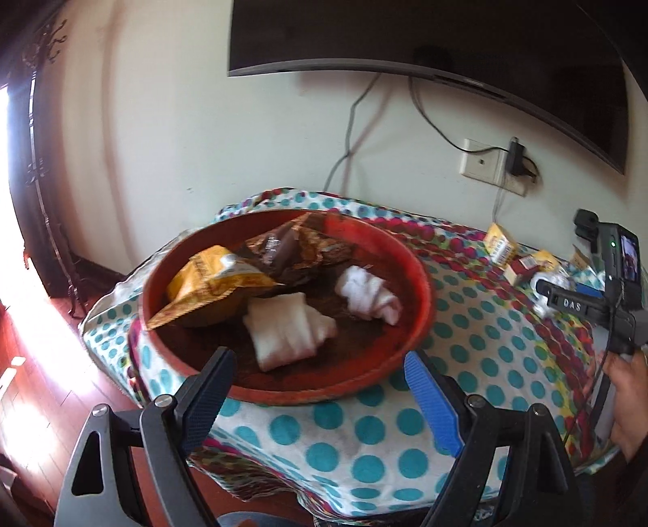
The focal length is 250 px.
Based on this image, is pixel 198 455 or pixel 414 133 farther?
pixel 414 133

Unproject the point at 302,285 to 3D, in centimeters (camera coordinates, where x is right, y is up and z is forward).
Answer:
(-2.1, -0.7, 29.7)

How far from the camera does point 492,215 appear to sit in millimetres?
470

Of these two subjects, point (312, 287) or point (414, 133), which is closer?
point (312, 287)

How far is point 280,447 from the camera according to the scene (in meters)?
0.150

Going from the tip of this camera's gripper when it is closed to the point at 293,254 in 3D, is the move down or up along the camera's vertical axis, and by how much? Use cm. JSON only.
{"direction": "up", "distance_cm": 6.2}

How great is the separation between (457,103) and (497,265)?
342 mm

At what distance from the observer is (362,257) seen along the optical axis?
355 millimetres

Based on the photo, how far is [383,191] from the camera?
52.7cm

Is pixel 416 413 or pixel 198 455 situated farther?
pixel 198 455

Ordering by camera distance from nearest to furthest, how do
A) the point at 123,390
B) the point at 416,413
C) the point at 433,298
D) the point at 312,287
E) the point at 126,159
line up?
1. the point at 416,413
2. the point at 433,298
3. the point at 312,287
4. the point at 123,390
5. the point at 126,159

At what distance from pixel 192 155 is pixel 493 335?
80.5 centimetres

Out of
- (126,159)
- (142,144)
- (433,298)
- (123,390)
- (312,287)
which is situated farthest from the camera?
(126,159)

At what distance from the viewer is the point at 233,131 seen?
532mm

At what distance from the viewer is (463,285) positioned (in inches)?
12.50

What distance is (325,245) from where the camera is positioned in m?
0.271

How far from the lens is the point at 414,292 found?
275 mm

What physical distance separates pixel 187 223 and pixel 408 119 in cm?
72.6

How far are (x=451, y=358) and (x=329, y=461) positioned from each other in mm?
153

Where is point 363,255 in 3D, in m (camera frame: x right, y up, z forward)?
(0.064, 0.036, 0.361)

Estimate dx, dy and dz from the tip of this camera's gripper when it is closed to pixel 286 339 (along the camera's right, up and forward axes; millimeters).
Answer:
(-26, -12, 63)

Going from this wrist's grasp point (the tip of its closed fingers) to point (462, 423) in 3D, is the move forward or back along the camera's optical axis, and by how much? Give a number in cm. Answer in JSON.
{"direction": "back", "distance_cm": 7.2}

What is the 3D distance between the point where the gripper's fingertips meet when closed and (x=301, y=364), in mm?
88

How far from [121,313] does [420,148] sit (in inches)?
29.18

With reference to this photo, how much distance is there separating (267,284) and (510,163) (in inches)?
20.46

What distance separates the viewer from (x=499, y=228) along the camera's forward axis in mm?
374

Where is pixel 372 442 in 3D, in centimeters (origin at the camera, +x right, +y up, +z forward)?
(3.9, -12.0, 15.2)
